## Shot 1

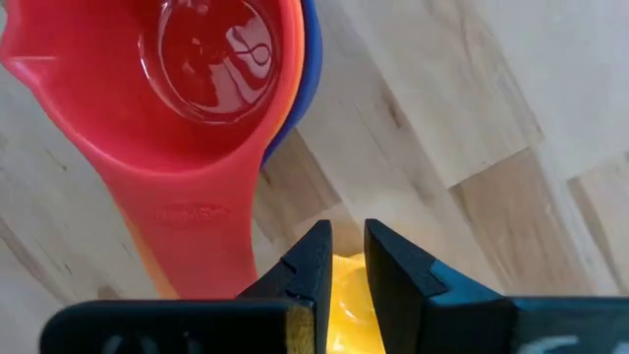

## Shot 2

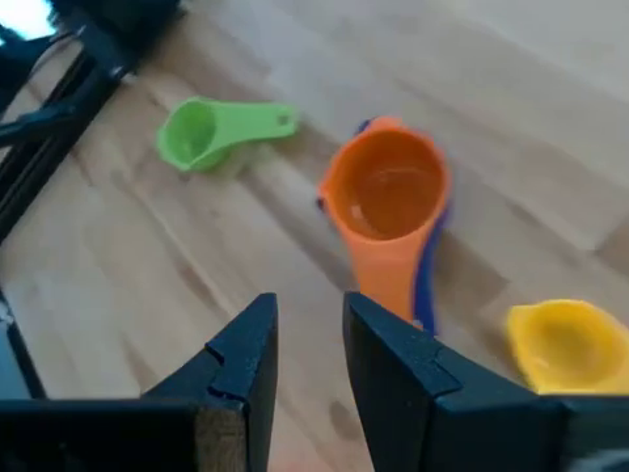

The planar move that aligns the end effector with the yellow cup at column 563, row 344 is 16.4 cm to the right and 9.5 cm down.
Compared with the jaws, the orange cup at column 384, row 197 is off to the right.
